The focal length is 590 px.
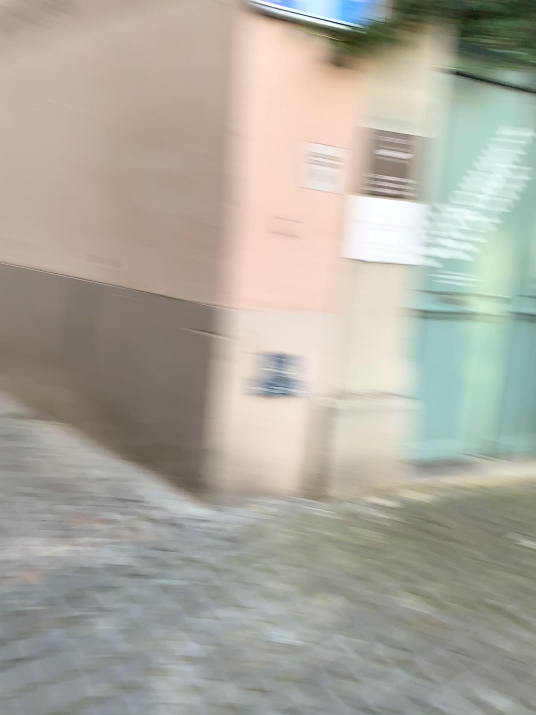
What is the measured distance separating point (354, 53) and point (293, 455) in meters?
1.79

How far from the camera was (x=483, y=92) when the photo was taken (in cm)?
302

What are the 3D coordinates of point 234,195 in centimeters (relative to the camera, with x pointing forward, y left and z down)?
(262, 14, -68)

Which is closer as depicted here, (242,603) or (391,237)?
(242,603)

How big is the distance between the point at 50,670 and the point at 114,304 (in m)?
1.52

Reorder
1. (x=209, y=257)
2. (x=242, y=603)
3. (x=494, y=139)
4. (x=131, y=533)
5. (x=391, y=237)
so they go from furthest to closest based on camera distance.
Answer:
(x=494, y=139)
(x=391, y=237)
(x=209, y=257)
(x=131, y=533)
(x=242, y=603)

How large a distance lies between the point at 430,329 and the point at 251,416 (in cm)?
105

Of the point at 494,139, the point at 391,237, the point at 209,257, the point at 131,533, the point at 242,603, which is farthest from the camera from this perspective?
the point at 494,139

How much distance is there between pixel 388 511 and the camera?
2.76 metres

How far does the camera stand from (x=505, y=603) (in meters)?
2.13

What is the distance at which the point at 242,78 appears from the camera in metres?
2.44

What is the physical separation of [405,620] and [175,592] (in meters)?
0.78

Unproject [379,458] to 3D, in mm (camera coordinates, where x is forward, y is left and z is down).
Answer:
(2869, -546, 525)

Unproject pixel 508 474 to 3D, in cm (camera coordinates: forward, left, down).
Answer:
(318, -129, 67)

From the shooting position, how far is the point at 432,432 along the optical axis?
3039 mm

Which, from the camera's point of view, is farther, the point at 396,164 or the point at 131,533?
the point at 396,164

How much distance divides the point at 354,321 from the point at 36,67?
2003 mm

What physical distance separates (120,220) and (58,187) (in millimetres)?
482

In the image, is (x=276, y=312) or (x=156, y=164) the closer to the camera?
(x=156, y=164)

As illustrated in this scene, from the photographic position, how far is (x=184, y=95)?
7.79ft

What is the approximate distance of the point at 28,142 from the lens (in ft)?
9.91

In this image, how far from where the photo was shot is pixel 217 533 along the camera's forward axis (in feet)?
8.03

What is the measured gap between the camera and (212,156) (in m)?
2.45
